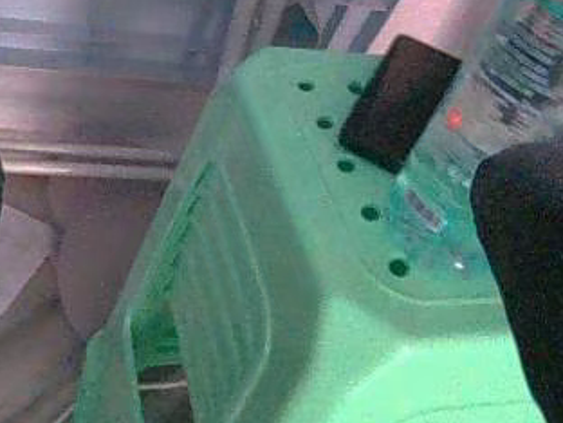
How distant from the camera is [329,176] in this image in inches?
17.95

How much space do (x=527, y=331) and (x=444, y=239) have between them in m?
0.33

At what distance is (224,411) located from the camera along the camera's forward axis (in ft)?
1.59

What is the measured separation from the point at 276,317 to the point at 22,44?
651 mm

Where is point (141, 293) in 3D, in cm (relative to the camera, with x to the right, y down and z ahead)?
(-13.0, 7.6, 67.7)

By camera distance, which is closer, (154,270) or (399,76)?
(399,76)

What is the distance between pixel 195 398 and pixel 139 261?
169mm

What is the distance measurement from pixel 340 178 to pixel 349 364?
0.12 metres

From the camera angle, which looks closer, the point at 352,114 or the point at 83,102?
the point at 352,114

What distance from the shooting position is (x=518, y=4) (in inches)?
13.42

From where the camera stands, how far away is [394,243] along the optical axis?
1.398ft

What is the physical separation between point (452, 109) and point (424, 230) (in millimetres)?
71

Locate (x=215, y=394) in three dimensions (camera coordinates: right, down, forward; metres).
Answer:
(-0.047, 0.127, 0.526)

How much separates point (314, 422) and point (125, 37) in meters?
0.68

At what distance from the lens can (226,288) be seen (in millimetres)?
517

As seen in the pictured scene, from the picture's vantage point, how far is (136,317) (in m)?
0.69

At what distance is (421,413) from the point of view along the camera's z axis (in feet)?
1.40

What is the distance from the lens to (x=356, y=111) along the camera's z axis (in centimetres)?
49.9

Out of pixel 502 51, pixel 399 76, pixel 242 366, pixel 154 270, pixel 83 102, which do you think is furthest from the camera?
pixel 83 102

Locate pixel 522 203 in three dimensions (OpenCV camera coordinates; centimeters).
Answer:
(2.9, -0.1, 9.4)

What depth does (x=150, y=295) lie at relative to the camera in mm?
675

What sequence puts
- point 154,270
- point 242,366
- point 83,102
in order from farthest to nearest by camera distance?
point 83,102 > point 154,270 > point 242,366

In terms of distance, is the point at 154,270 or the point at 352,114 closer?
the point at 352,114
